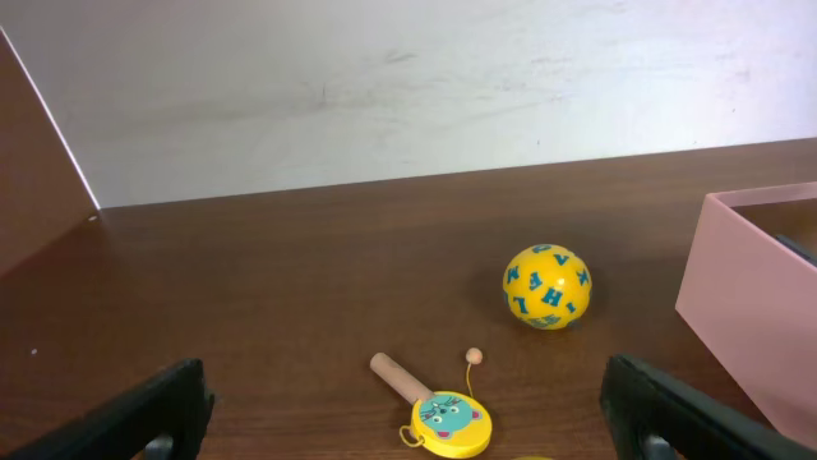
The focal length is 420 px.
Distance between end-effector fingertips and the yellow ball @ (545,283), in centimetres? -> That's about 24.2 cm.
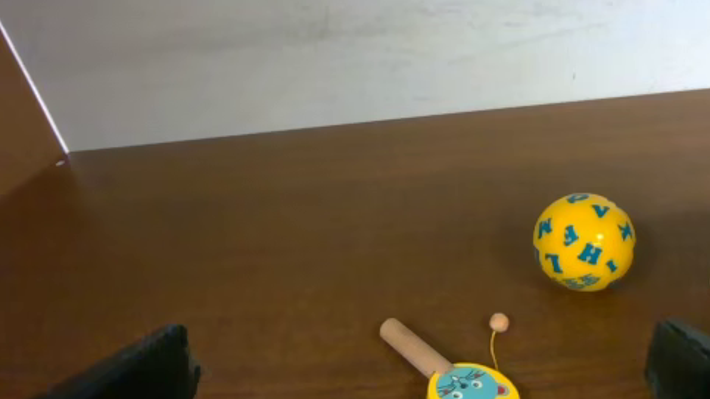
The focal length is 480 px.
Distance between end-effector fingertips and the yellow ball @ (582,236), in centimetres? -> That's about 24.2 cm.
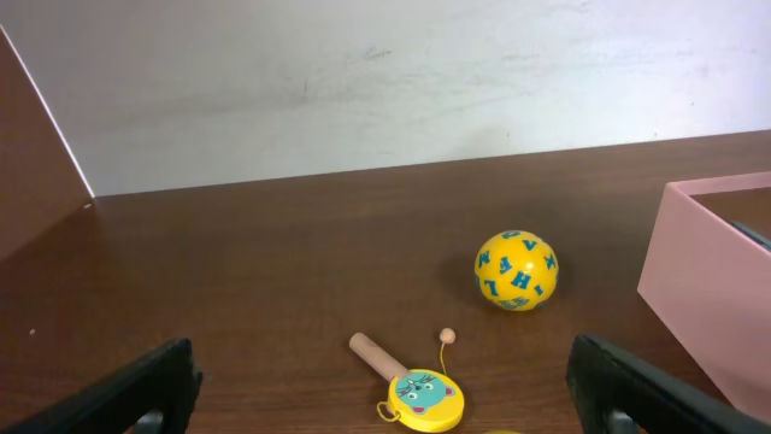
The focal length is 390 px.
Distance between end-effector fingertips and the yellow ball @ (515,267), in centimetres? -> That's about 24.2 cm.
